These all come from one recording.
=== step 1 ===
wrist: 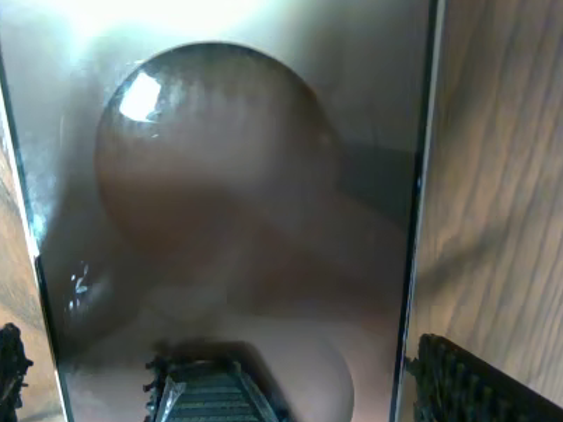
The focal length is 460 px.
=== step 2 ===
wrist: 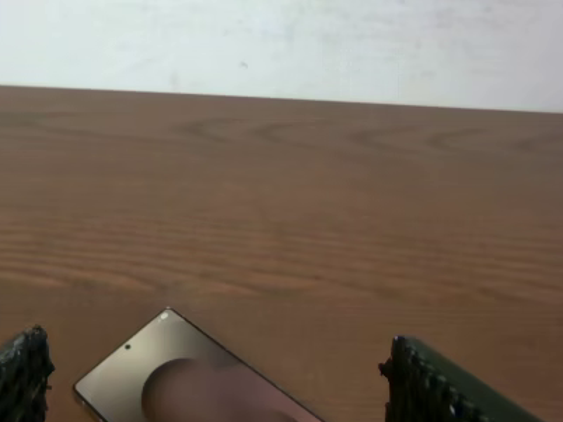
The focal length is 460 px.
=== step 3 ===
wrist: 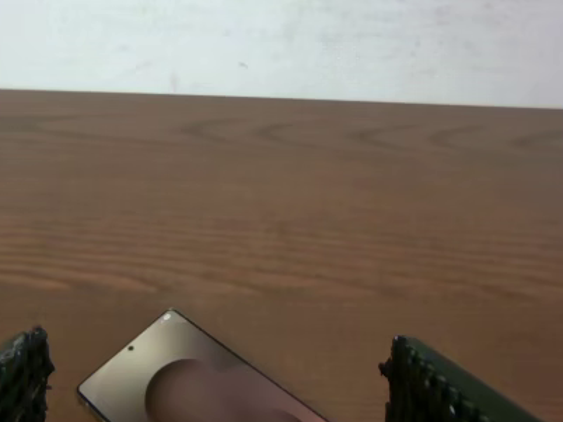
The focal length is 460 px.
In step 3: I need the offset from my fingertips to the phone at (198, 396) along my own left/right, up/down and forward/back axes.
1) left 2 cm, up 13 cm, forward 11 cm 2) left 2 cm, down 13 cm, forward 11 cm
2) left 2 cm, down 13 cm, forward 11 cm
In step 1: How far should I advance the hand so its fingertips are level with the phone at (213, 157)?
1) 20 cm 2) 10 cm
2) 10 cm
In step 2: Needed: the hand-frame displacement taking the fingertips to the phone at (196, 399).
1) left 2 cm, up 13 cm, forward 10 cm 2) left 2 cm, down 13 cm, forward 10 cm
2) left 2 cm, down 13 cm, forward 10 cm
